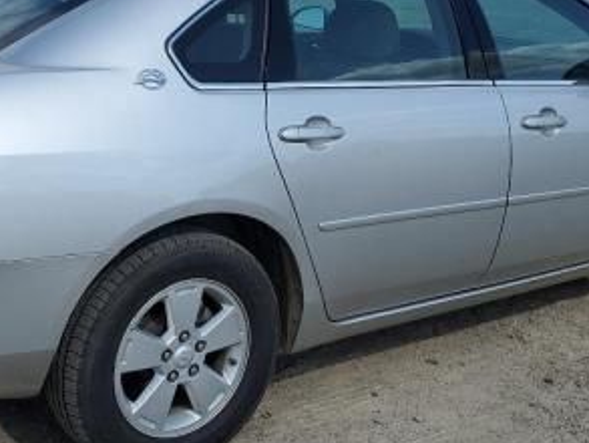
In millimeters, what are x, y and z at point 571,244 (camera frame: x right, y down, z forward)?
(1069, 88, 4235)

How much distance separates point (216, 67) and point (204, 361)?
0.86 metres

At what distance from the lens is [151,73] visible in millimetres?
2912

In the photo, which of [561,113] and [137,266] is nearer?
[137,266]

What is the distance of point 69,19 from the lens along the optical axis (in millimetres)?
2956

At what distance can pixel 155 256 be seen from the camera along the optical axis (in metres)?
2.88

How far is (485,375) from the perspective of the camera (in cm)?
404

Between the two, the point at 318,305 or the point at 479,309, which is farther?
the point at 479,309

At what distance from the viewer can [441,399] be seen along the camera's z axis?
150 inches

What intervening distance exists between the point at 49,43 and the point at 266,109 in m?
0.66

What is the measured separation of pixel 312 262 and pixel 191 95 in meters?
0.68

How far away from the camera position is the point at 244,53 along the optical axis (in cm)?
317

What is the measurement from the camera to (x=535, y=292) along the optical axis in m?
4.99

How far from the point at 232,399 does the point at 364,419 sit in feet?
1.93

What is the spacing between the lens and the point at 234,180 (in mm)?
3008

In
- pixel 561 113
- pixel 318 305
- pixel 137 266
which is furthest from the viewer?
pixel 561 113

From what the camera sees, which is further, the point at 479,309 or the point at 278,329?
the point at 479,309

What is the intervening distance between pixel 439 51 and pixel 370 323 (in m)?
0.97

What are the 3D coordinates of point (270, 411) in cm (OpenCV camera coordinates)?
(-8, 64, 361)

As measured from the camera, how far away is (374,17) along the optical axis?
362 cm

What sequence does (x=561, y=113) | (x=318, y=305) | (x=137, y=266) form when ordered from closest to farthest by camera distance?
(x=137, y=266) → (x=318, y=305) → (x=561, y=113)

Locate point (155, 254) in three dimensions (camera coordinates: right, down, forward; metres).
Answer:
(-0.38, 0.09, 2.88)

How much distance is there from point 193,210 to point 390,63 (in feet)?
3.33
